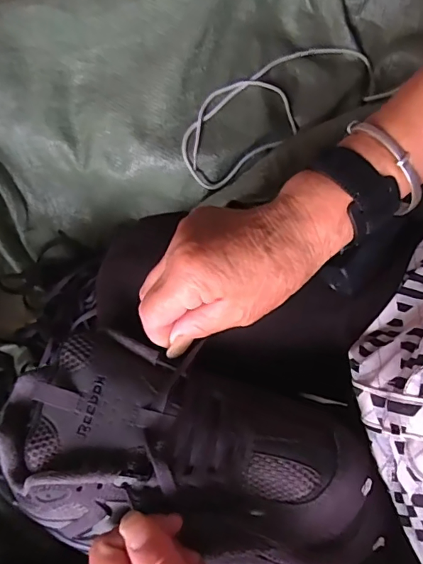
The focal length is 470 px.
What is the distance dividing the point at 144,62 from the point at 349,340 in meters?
0.506

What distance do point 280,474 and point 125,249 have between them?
18.9 cm

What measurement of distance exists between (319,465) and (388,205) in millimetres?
160

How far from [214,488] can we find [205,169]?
491mm

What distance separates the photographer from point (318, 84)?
27.42 inches

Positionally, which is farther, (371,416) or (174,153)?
(174,153)

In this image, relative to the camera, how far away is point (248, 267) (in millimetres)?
265

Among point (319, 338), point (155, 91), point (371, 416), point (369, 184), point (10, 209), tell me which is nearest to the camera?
point (369, 184)

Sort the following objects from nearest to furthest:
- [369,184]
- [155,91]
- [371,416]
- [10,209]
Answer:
1. [369,184]
2. [371,416]
3. [155,91]
4. [10,209]

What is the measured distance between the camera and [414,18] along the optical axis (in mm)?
671

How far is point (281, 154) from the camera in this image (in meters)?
0.600

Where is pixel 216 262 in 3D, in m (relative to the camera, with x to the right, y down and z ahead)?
(0.004, -0.010, 0.262)

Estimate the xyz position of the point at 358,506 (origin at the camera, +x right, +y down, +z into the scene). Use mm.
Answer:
(89, 136, 274)

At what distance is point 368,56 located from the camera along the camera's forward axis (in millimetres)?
697

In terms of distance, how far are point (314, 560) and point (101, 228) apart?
0.605 m

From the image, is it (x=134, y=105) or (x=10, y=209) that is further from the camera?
(x=10, y=209)

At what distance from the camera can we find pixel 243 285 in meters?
0.268

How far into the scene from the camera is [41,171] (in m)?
0.734

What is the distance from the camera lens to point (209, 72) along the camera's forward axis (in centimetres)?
68.0

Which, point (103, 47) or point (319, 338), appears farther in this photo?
point (103, 47)

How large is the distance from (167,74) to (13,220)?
12.36 inches

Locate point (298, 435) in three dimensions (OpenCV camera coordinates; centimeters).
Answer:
(5.4, 9.5, 28.3)

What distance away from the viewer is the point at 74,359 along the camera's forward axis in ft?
0.973
